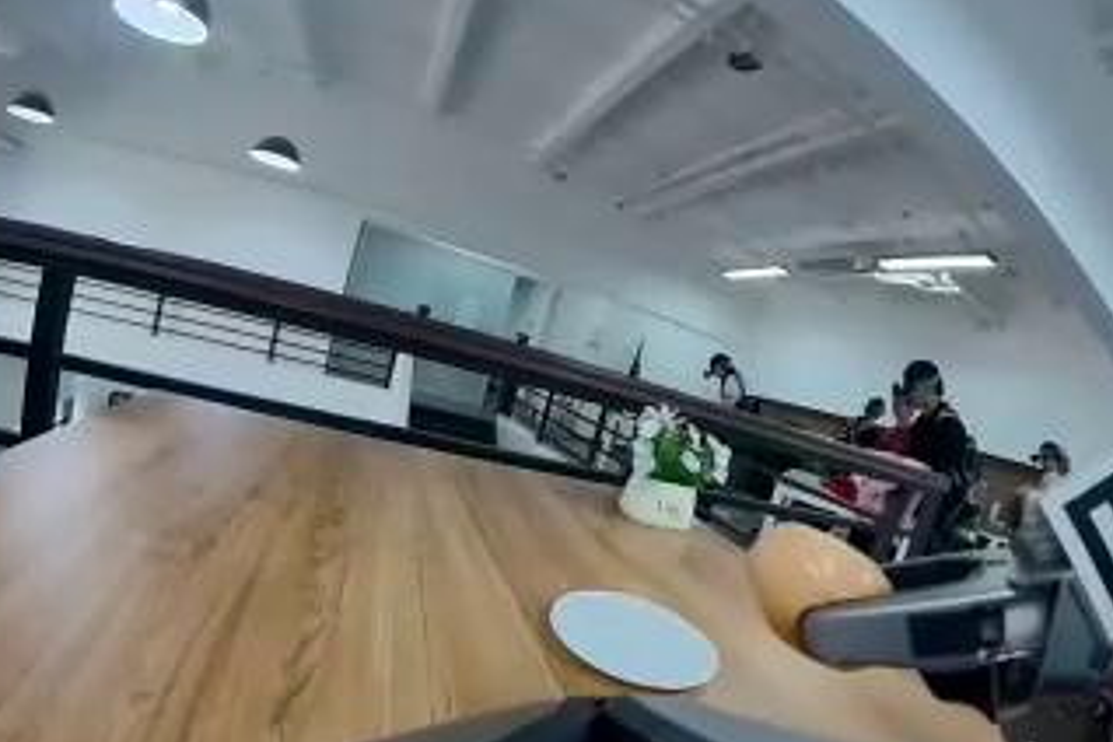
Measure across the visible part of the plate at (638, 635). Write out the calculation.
True size: about 15.5 cm
Opposite edges: (550, 608), (716, 675)
Size in the image = sqrt((716 - 550)^2 + (675 - 608)^2) = 179 px
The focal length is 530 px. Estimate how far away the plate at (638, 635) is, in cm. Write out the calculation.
Depth = focal length * true size / size in the image = 530 * 15.5 / 179 = 45.9 cm
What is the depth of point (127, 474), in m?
0.442
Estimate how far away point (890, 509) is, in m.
1.845
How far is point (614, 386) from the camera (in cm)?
111.4
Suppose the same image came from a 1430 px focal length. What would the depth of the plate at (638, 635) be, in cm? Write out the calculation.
Depth = focal length * true size / size in the image = 1430 * 15.5 / 179 = 123.8 cm
